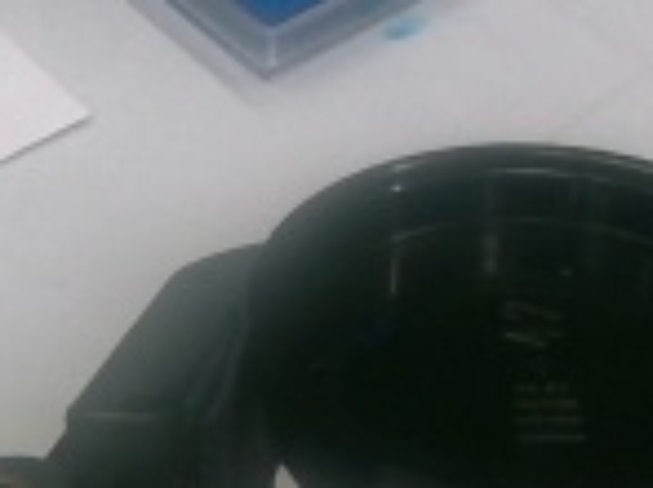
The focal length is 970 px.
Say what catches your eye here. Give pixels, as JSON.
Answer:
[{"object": "black round cap", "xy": [535, 361]}]

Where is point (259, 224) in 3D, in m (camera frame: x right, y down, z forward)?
(-0.012, -0.004, 0.190)

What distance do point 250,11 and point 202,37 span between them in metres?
0.019

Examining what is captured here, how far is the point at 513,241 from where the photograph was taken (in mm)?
93

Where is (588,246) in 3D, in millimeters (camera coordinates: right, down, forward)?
(26, 0, 92)

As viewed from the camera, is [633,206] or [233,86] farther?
[233,86]

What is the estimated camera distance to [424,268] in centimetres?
9.3

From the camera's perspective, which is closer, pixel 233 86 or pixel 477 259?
pixel 477 259

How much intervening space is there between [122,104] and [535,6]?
0.105m

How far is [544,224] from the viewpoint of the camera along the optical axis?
92mm

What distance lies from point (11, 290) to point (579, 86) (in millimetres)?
132

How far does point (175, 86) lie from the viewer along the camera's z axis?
20.9 centimetres

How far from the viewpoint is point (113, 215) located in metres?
0.186

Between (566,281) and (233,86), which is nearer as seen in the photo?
(566,281)

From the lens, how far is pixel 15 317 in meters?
0.171

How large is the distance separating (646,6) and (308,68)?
9.4 centimetres

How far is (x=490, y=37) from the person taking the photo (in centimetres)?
23.2

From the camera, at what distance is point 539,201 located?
9.2cm
